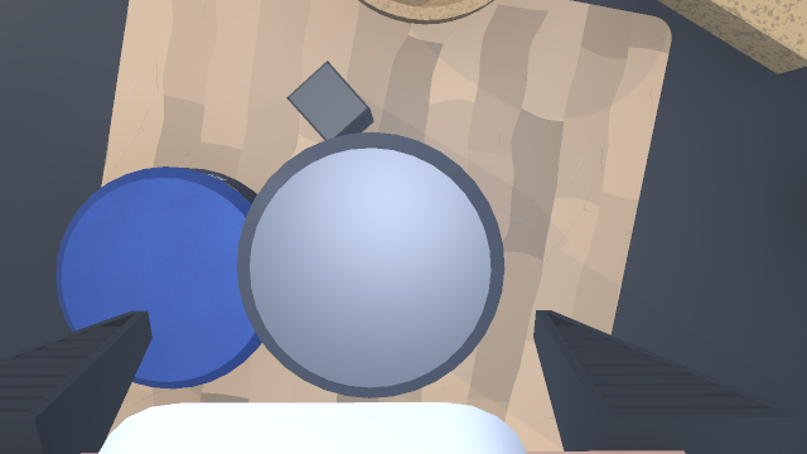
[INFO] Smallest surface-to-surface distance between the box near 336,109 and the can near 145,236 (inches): 1.5
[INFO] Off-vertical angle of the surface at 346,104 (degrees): 90
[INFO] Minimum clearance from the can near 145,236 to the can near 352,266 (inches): 0.2
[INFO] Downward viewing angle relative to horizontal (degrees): 86
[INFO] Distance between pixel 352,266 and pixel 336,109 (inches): 3.3
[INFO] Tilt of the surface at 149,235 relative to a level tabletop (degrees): 0
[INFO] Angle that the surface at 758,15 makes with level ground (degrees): 0
